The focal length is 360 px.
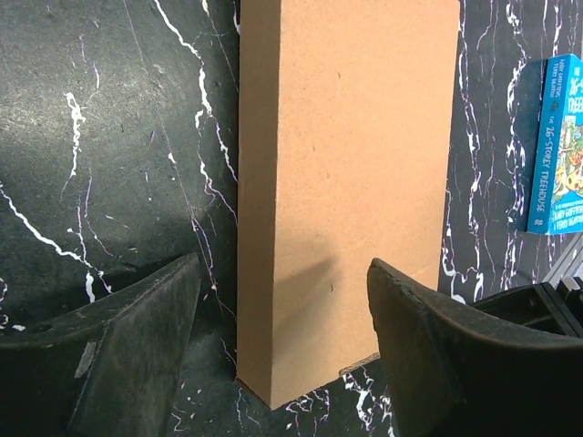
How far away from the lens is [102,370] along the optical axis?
74 mm

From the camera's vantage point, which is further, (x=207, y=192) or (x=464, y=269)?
(x=464, y=269)

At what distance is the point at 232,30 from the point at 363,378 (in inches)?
8.73

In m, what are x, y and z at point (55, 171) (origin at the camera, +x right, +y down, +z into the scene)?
(-0.076, -0.016, 0.117)

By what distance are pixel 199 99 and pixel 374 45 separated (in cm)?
8.3

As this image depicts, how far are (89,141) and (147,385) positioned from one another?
0.082 metres

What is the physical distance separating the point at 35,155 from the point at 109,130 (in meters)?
0.024

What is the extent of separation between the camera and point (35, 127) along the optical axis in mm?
112

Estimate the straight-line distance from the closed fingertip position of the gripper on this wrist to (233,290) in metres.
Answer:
0.031

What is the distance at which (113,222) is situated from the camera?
13.0cm

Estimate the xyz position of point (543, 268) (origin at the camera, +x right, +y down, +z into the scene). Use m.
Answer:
(0.351, 0.064, 0.480)

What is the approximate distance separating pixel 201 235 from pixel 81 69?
0.074m

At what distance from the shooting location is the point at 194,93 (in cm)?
14.4

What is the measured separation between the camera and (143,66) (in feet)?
0.427

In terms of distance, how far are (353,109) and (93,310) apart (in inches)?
4.97

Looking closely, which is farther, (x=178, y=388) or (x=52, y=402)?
(x=178, y=388)

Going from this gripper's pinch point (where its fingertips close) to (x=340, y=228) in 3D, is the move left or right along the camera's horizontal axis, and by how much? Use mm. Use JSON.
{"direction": "right", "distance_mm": 27}

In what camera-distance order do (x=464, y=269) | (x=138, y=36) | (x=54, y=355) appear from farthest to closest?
(x=464, y=269)
(x=138, y=36)
(x=54, y=355)

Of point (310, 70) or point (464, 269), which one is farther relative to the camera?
point (464, 269)

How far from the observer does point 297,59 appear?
0.135 m

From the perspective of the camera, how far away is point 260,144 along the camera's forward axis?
0.471ft

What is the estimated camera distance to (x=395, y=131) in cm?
17.7

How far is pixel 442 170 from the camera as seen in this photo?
211 millimetres

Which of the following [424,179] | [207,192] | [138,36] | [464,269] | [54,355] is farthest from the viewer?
[464,269]

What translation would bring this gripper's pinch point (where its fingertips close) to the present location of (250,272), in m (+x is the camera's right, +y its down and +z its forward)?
(-0.013, 0.004, 0.006)

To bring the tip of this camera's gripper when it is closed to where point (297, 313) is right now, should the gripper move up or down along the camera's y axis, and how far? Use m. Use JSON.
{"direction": "down", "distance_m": 0.020}

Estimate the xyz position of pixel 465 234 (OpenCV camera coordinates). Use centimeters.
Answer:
(16.0, 1.2, 31.5)
